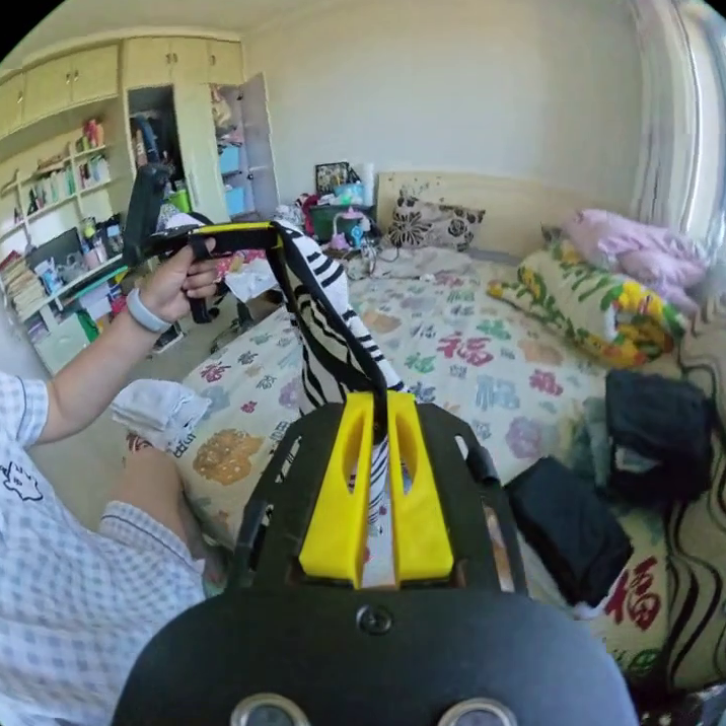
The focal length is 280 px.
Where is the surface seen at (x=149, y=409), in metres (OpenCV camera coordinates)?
(-0.713, 0.129, 0.793)

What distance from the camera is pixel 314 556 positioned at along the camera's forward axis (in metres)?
0.057

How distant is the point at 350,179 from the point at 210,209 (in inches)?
58.39

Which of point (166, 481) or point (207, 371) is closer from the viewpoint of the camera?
point (166, 481)

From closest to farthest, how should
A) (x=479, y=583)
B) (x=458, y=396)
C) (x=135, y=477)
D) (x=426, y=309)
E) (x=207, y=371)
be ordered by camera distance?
(x=479, y=583)
(x=135, y=477)
(x=458, y=396)
(x=207, y=371)
(x=426, y=309)

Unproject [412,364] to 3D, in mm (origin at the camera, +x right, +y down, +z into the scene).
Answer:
(189, 3, 1093)

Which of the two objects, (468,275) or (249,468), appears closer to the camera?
(249,468)

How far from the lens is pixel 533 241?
6.834ft

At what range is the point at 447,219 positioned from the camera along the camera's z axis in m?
2.149

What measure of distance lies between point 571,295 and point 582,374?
1.325 feet

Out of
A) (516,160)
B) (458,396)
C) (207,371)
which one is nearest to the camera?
(458,396)

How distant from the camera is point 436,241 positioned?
2189 mm

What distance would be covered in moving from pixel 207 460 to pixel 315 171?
10.049 feet

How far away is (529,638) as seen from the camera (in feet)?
0.101

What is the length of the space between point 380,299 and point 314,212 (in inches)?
59.67

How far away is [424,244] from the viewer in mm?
2215

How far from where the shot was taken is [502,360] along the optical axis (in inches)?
43.06

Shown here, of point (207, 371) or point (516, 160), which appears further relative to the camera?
point (516, 160)

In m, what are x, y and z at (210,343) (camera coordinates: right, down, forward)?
(-1.376, -0.208, 2.391)

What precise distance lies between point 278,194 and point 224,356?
262.4 cm

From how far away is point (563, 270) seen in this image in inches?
49.91

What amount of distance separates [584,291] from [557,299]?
22.5 centimetres

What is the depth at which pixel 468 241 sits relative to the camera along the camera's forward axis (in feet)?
7.206
